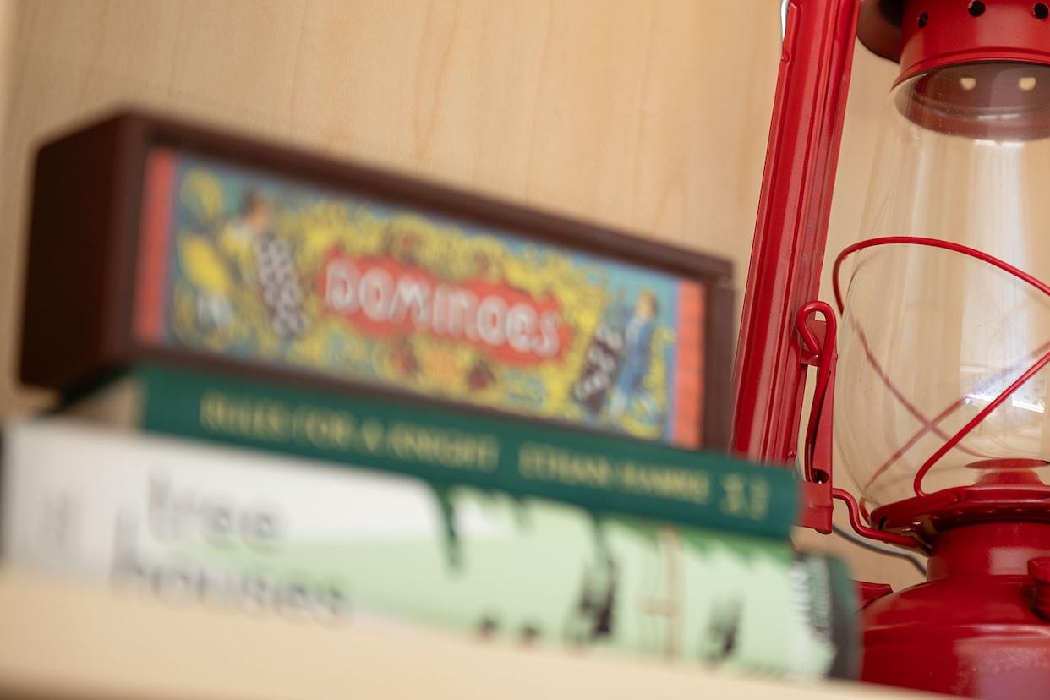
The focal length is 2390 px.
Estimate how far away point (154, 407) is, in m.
0.515
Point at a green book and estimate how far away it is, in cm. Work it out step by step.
Location: (457, 449)
Opposite edges: (74, 403), (795, 507)
Span in pixels = sqrt((795 - 74)^2 + (507 - 403)^2) = 728 px
True span: about 16.5 cm
Distance from the camera = focal length * true span / span in pixels = 2390 * 16.5 / 728 = 54.2 cm
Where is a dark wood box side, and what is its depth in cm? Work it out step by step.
Location: (113, 228)
Opposite edges: (30, 237), (731, 287)
Span in pixels = sqrt((731 - 30)^2 + (287 - 237)^2) = 703 px
True span: about 15.7 cm
Distance from the camera = focal length * true span / span in pixels = 2390 * 15.7 / 703 = 53.4 cm
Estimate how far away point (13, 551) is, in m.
0.495
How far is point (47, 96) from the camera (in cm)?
55.3
